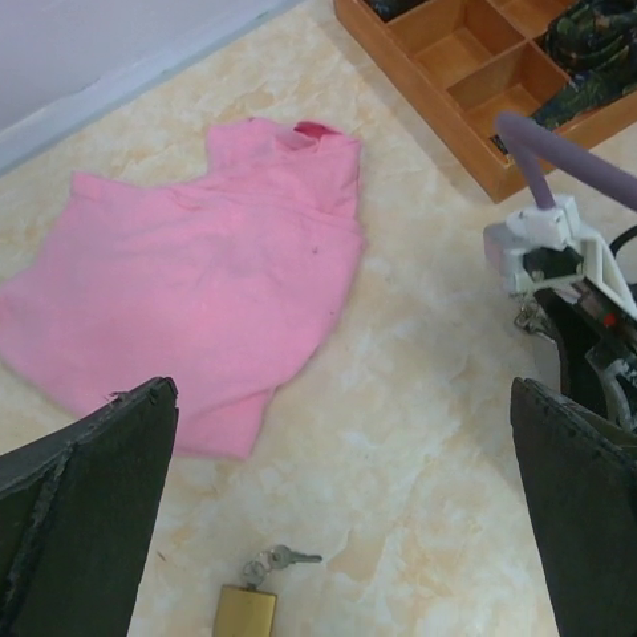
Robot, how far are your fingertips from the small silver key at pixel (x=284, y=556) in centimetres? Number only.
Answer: 27.4
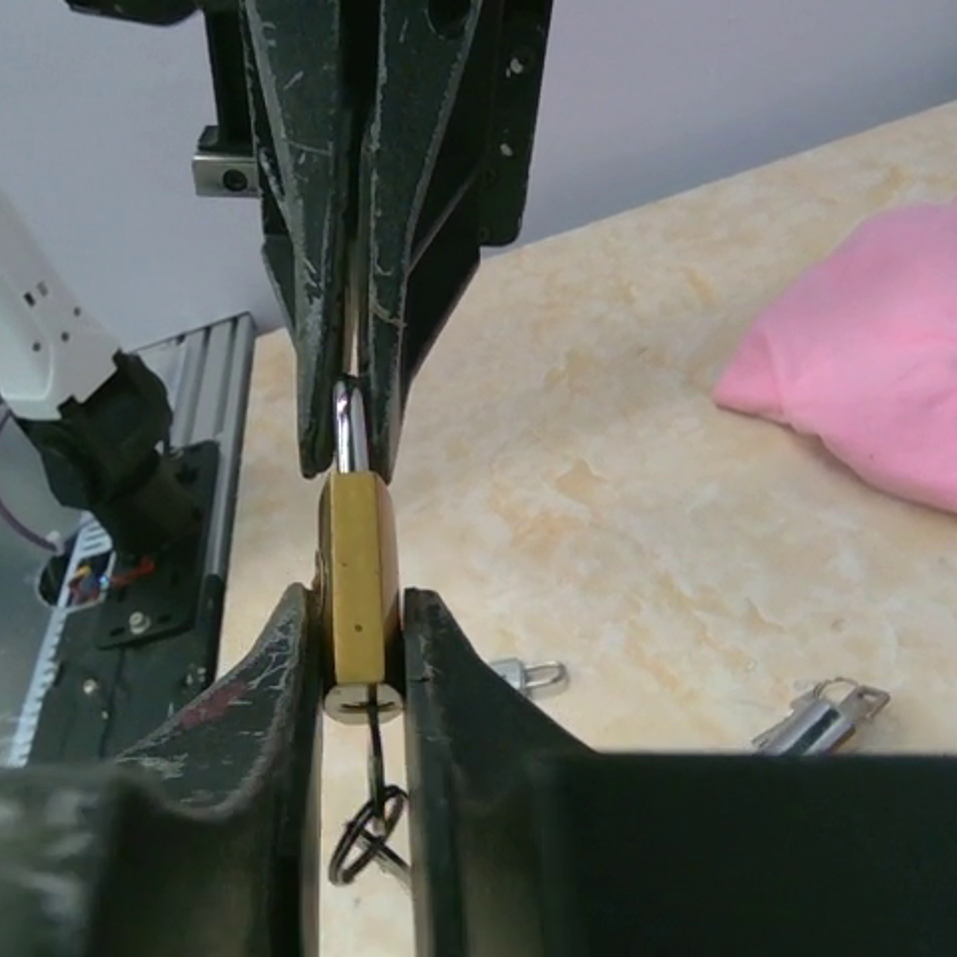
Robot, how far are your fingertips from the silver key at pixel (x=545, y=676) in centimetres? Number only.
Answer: 31.6
